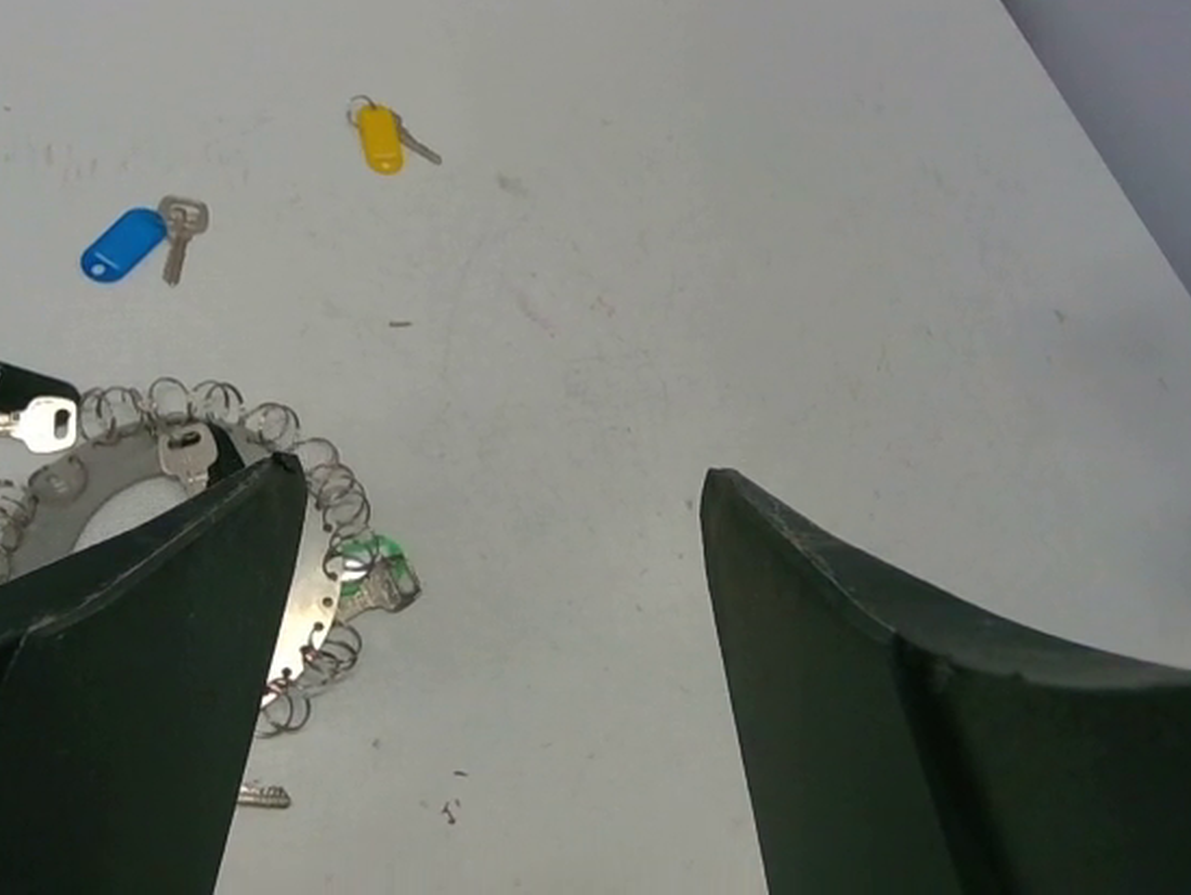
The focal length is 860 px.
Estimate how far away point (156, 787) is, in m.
0.095
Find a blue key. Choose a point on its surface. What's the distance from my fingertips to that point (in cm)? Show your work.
Where the fingertips would meet: at (497, 482), depth ≈ 14.9 cm
Blue key: at (137, 228), depth ≈ 42.6 cm
Forward = object depth − fingertip depth = 42.6 − 14.9 = 27.7 cm
Right of the fingertips ≈ -19.0 cm
Down from the fingertips ≈ -9.5 cm
Straight-line distance = √(forward² + right² + down²) = √(27.7² + (-19.0)² + (-9.5)²) = 34.9 cm
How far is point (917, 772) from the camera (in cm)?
6.6
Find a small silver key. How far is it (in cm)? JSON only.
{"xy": [46, 423], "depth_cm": 37.4}
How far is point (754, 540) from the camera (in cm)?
11.4
